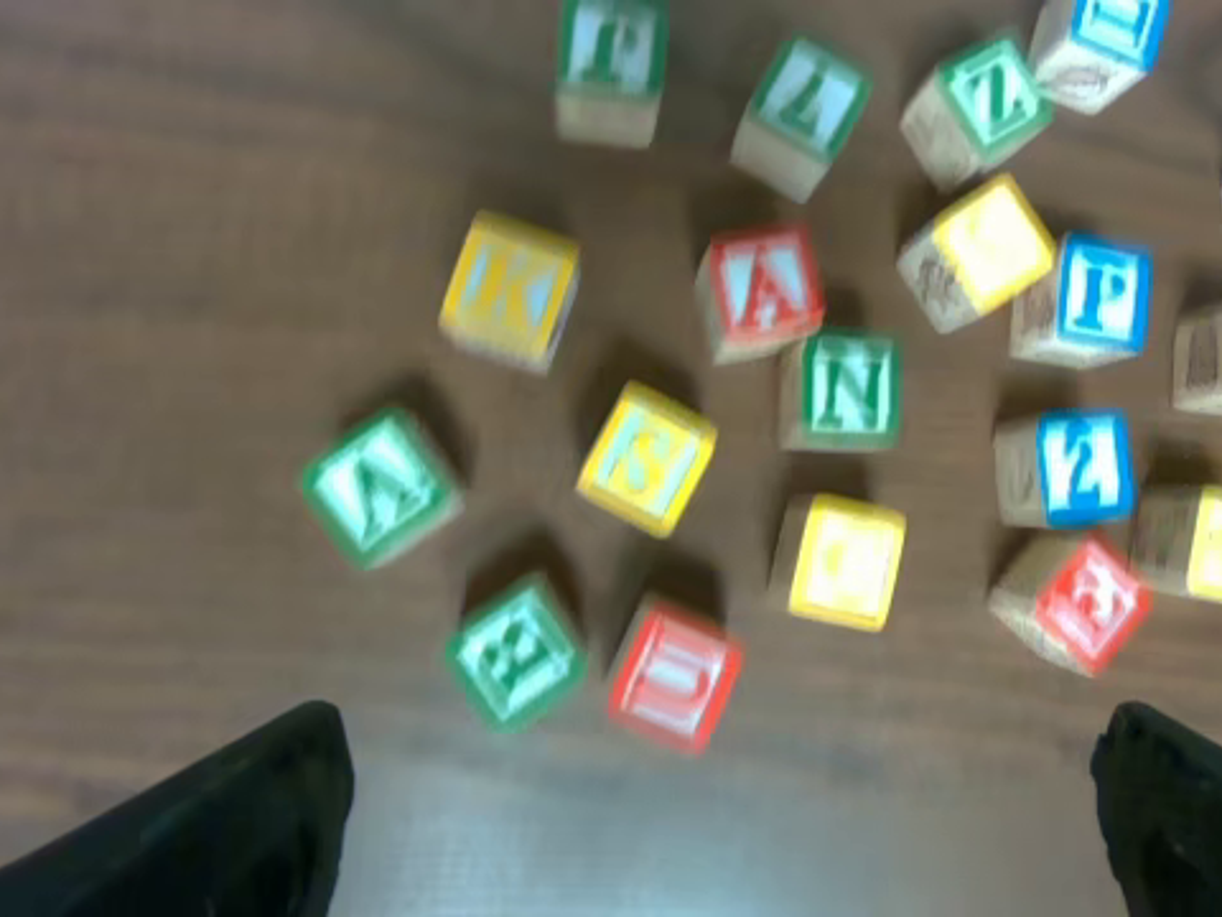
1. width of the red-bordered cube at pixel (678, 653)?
3.2 centimeters
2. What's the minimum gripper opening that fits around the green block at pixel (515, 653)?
3.3 centimeters
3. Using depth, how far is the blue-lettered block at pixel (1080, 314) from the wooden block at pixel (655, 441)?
13.7 centimeters
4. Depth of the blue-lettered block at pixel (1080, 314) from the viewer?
25.4 centimeters
